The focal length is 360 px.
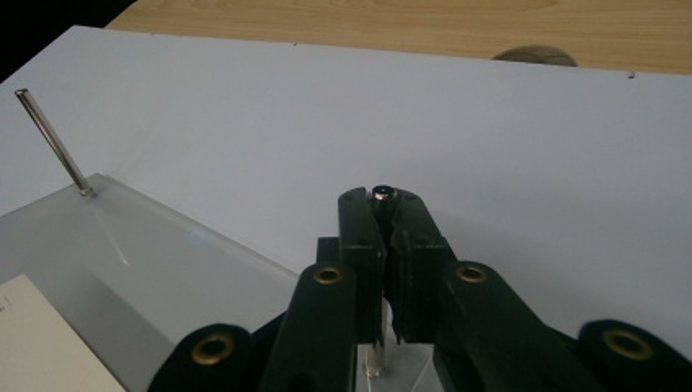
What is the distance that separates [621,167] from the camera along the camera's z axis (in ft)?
0.444

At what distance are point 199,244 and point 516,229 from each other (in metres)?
0.146

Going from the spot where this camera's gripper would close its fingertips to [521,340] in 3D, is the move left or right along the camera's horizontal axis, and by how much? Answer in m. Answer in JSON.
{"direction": "right", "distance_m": 0.018}

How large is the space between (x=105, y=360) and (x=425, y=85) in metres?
0.205

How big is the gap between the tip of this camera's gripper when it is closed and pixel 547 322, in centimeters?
6.6

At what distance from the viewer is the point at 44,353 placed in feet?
0.556

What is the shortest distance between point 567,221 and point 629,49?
125 mm

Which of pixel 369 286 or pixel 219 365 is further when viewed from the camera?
pixel 369 286

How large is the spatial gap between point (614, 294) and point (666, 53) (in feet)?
0.473

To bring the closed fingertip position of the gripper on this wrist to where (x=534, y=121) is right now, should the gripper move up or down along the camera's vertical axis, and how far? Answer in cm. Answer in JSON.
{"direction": "up", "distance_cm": 4.2}

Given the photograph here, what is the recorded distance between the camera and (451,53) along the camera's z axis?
0.230 meters

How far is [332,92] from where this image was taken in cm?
21.4

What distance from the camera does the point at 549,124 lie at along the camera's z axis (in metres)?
0.156

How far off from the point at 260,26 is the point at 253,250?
25.3cm

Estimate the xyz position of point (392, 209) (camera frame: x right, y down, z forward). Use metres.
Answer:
(0.013, 0.004, 0.098)

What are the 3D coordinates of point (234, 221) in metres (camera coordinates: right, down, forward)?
(-0.056, 0.012, 0.180)

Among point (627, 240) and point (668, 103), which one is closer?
point (627, 240)

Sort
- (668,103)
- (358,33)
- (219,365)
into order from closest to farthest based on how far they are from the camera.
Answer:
(219,365) → (668,103) → (358,33)

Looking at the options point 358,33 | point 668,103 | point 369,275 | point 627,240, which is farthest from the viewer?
point 358,33

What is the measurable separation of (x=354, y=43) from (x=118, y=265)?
216 millimetres

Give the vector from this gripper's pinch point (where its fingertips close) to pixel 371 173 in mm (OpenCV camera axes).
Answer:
(4, -19, 58)

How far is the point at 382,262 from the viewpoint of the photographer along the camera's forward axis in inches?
3.03

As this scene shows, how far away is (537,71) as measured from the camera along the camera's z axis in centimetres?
17.4

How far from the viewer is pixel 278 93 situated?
0.230 metres

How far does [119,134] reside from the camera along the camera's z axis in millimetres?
263

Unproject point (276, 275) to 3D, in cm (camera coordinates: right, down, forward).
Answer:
(-3.0, 3.4, 15.5)

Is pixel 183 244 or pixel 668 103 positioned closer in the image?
pixel 668 103
